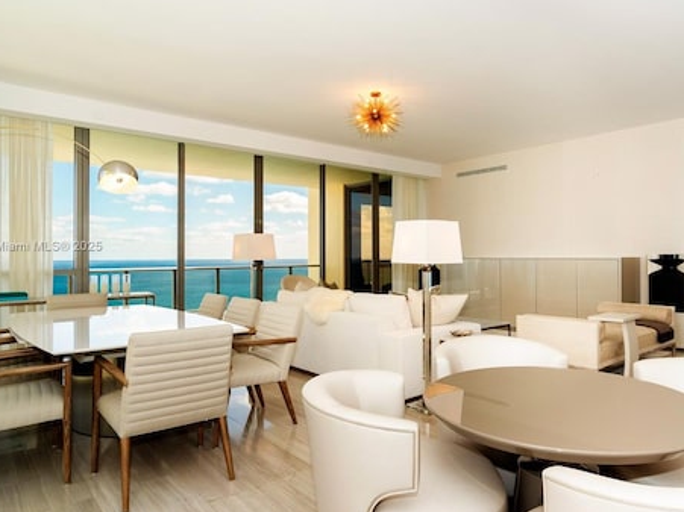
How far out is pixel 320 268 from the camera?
7630 millimetres

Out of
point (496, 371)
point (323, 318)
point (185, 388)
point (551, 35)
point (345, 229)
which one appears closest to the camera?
point (496, 371)

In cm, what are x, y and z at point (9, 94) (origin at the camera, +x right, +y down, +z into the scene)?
(-316, -156, 481)

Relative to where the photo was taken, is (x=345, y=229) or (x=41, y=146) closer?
(x=41, y=146)

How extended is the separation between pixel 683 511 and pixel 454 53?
11.8ft

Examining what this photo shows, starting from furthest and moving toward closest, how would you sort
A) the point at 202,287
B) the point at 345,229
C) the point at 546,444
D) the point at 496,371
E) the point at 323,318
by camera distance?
the point at 345,229, the point at 202,287, the point at 323,318, the point at 496,371, the point at 546,444

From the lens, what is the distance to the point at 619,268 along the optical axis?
17.7ft

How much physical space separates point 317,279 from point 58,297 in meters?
3.77

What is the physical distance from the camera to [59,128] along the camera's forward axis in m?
5.51

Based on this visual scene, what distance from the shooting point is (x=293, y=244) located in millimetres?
7378

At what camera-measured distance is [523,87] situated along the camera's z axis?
440 centimetres

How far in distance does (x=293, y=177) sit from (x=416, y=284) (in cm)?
312

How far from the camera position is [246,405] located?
12.2 ft

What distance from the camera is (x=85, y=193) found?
222 inches

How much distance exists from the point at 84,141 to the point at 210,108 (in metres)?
1.52

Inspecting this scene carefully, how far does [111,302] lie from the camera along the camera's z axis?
5.99 m

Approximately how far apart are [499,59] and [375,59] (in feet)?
3.48

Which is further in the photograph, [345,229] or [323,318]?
[345,229]

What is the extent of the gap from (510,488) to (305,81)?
12.5 ft

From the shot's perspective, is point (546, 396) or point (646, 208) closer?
point (546, 396)

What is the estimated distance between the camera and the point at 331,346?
4.15m

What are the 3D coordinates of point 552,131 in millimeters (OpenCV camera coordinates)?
(2892, -1713, 5989)

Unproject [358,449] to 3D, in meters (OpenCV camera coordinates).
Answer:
(0.06, 0.56, 1.36)
